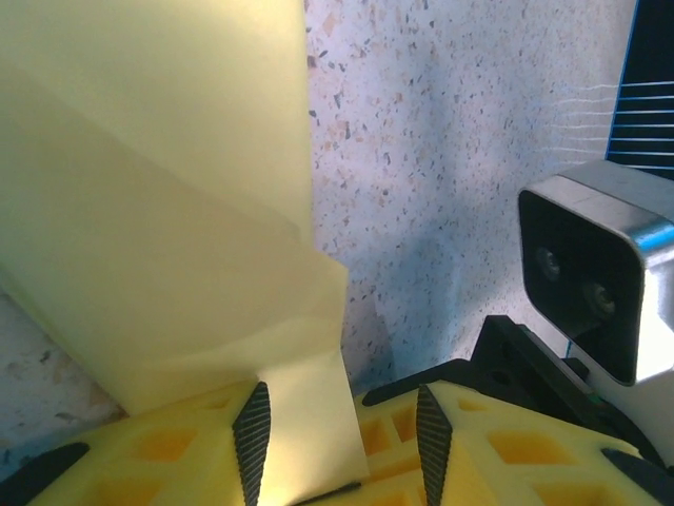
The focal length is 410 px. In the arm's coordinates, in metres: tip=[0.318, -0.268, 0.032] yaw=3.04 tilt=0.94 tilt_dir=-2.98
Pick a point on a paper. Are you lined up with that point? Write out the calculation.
Paper: pixel (155, 178)
Spot straight below the gripper: (302, 384)
Offset right in the picture ≈ -0.030 m
Offset up in the picture ≈ 0.051 m
Picture right, in the arm's axes = (cos(yaw), sin(yaw)) = (cos(3.04), sin(3.04)) = (-0.995, 0.101)
Picture up, in the arm's axes = (-sin(yaw), cos(yaw)) = (-0.101, -0.995)
Move = offset right × picture right + offset up × picture up = -0.030 × (-0.995, 0.101) + 0.051 × (-0.101, -0.995) = (0.025, -0.054) m
Target = tip + move = (0.318, -0.268) + (0.025, -0.054) = (0.343, -0.322) m
Length of the move = √(0.025² + (-0.054)²) = 0.060 m
Lined up (within 0.02 m)? 0.060 ≥ 0.02, so no
